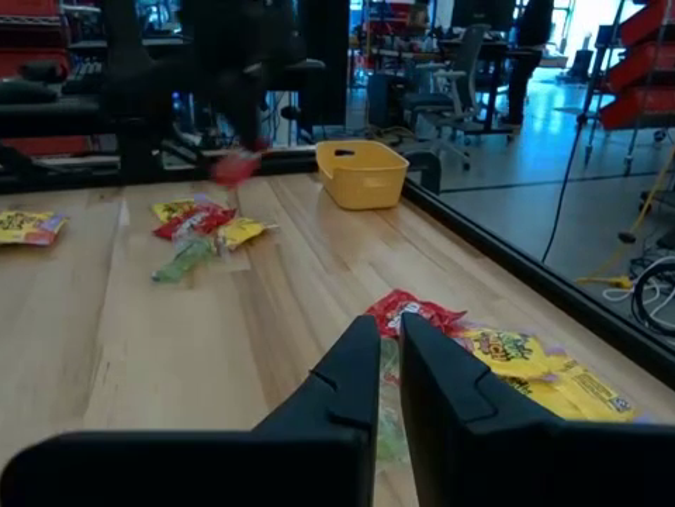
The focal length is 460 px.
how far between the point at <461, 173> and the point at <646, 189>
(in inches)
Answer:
54.6
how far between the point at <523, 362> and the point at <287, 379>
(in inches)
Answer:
6.6
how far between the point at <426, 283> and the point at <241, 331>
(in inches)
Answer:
7.3
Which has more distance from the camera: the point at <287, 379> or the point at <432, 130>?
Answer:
point at <432, 130>
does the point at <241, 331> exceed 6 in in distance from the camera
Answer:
Yes.
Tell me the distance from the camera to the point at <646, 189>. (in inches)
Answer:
138.2
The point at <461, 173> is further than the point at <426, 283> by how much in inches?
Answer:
130.1
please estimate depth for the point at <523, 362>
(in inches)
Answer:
12.8
